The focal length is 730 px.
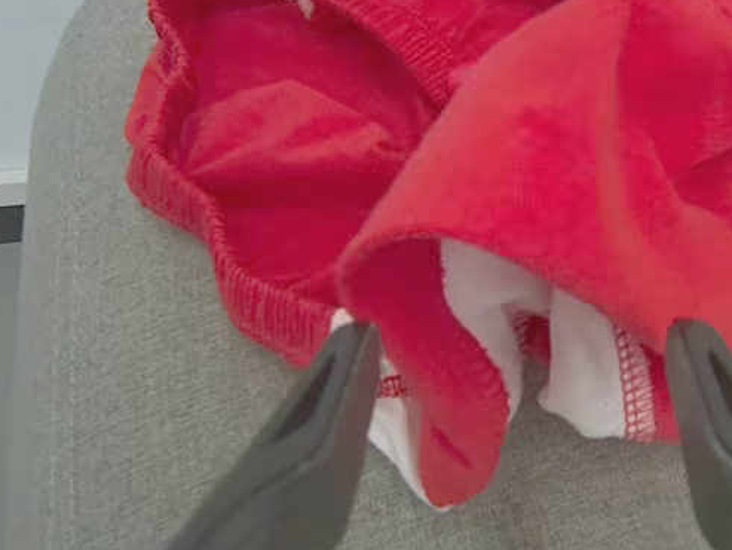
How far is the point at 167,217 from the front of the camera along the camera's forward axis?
0.685 feet

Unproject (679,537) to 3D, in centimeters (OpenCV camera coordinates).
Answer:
(6.3, 5.4, 13.4)

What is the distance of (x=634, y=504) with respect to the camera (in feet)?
0.456

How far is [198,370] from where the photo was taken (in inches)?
7.17

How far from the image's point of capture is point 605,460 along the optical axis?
14.5cm

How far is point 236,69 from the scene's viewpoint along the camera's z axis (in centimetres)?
23.5

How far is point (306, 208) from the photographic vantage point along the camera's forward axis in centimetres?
20.6

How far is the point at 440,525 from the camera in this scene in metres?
0.144

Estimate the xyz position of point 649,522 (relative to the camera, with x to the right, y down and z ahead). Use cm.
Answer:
(5.7, 5.1, 13.6)

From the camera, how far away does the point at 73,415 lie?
178 mm

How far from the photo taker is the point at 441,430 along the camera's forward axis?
5.61 inches

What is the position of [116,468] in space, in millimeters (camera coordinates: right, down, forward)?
(-52, 42, 169)
